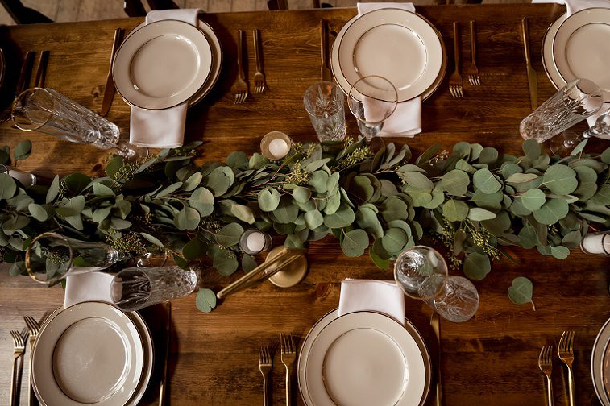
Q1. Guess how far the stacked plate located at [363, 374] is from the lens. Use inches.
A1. 41.9

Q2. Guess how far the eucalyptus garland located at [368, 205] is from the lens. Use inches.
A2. 39.9

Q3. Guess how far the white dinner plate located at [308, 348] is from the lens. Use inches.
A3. 42.1

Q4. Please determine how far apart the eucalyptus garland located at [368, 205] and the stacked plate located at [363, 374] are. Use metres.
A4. 0.371

